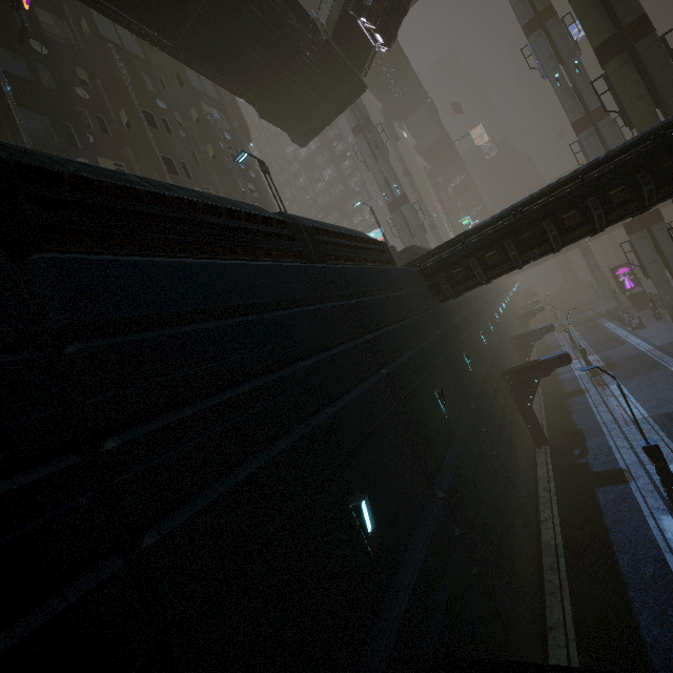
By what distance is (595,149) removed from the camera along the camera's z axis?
26.4 metres

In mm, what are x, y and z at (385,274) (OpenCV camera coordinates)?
(1544, -1942, 10625)

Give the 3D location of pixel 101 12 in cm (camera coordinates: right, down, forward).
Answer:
(-979, -1352, 1402)

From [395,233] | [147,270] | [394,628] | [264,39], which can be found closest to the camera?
[147,270]

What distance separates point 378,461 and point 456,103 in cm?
8292

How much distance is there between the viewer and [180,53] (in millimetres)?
16094

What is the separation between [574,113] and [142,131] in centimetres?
3132

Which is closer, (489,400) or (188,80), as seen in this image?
(489,400)

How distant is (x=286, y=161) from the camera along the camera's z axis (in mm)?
62219

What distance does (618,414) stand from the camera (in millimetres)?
19719

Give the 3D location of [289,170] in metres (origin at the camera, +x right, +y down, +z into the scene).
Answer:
(-8.65, -30.62, 62.22)

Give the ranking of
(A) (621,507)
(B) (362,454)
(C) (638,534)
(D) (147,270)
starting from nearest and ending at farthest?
(D) (147,270)
(B) (362,454)
(C) (638,534)
(A) (621,507)

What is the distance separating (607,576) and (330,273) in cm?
1294

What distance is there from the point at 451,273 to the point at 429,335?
3186mm

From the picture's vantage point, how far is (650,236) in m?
25.7

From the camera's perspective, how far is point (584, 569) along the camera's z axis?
11273 mm

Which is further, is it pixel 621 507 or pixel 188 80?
pixel 188 80

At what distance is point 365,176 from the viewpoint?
55.5 metres

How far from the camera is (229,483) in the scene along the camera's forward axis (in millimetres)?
3793

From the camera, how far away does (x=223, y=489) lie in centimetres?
369

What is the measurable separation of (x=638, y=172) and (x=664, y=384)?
16973mm

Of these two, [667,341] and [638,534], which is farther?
[667,341]

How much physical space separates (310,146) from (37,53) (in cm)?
4787
